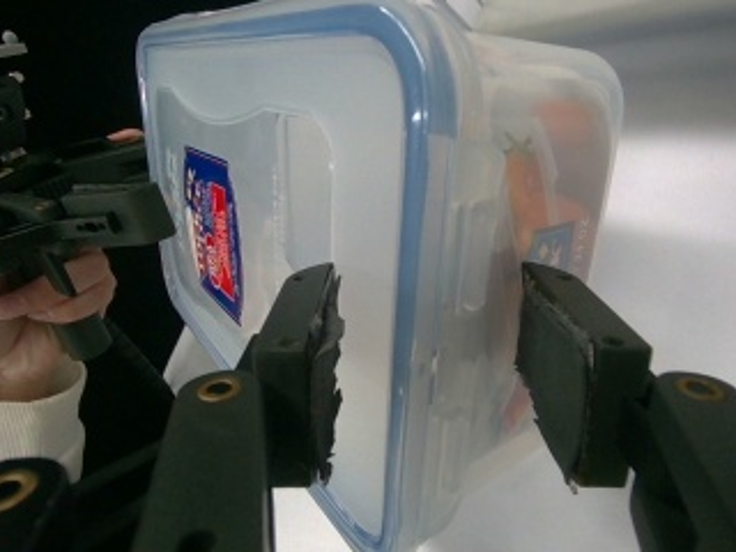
Of point (x=405, y=410) and point (x=37, y=304), nearest the camera position is point (x=405, y=410).
The depth of point (x=270, y=263) minus the depth of point (x=231, y=385) comes out to 11.7 centimeters.
Point (x=67, y=169) lies at roughly 25.4 centimeters from the camera.
